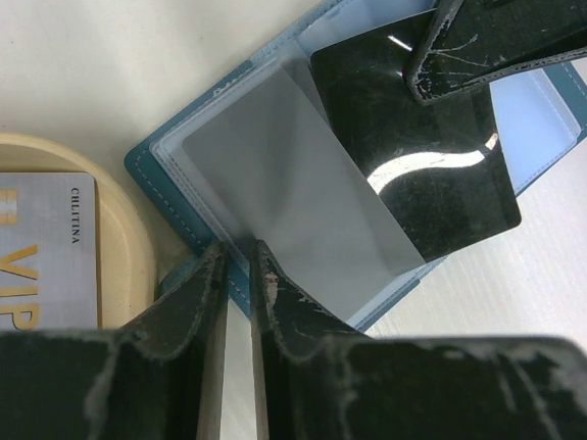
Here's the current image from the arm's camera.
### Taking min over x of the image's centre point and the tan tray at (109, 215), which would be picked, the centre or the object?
the object

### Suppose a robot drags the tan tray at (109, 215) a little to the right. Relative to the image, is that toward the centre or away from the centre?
toward the centre

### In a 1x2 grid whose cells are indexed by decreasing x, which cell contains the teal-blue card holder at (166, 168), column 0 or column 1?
column 1

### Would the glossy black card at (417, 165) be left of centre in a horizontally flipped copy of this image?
yes

